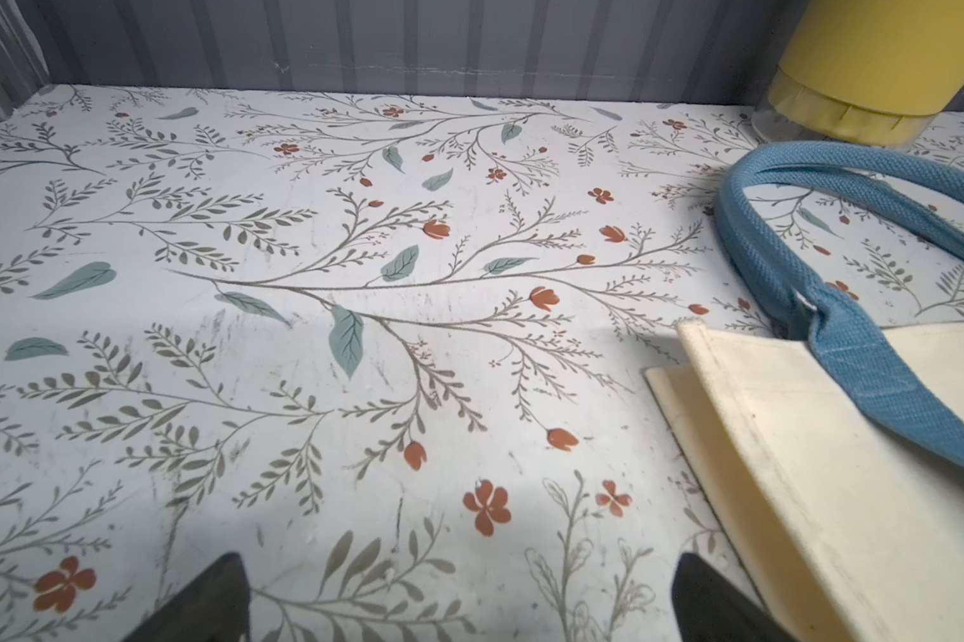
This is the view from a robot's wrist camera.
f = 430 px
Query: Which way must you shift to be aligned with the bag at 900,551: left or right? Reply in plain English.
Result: To reach the bag at 900,551, the hand has to go right.
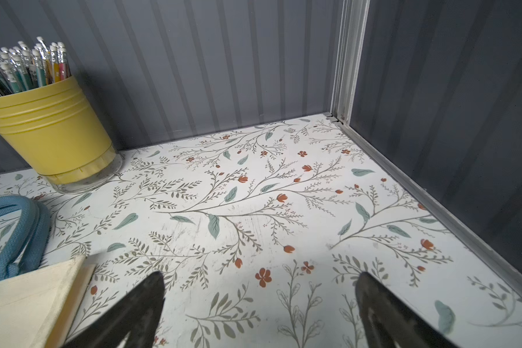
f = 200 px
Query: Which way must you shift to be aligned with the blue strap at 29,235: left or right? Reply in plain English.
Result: To reach the blue strap at 29,235, the hand has to go left.
